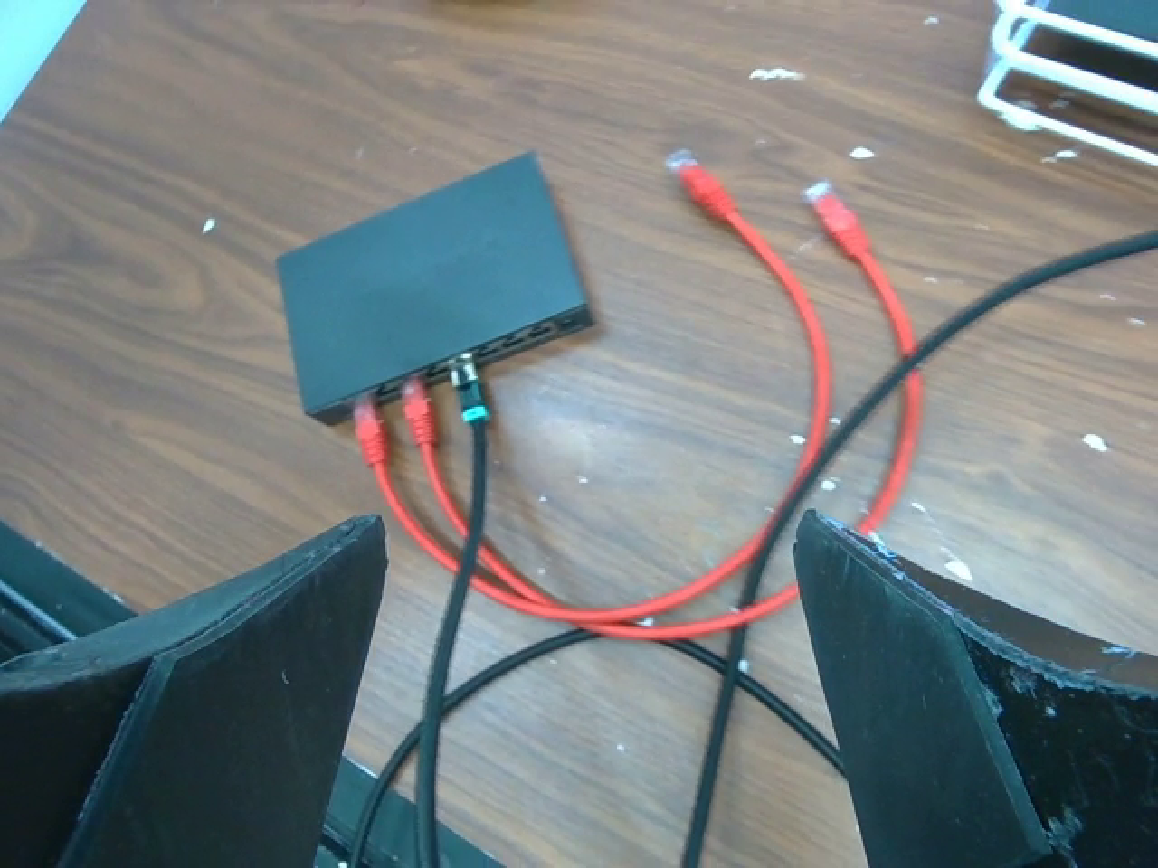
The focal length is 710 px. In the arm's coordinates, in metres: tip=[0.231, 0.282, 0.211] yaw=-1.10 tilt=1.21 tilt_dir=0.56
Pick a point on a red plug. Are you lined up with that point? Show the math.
Red plug: at (838, 217)
Spot straight below the gripper: (682, 614)
Offset right in the picture ≈ 0.087 m
Offset up in the picture ≈ 0.190 m
Picture right, in the arm's axes = (cos(yaw), sin(yaw)) = (cos(-1.10), sin(-1.10)) = (0.454, -0.891)
Picture up, in the arm's axes = (-sin(yaw), cos(yaw)) = (0.891, 0.454)
Move = offset right × picture right + offset up × picture up = 0.087 × (0.454, -0.891) + 0.190 × (0.891, 0.454) = (0.209, 0.009) m
New position = tip + move = (0.231, 0.282) + (0.209, 0.009) = (0.440, 0.291) m
Length of the move = √(0.209² + 0.009²) = 0.209 m
Lined up (within 0.02 m)? 0.209 ≥ 0.02, so no
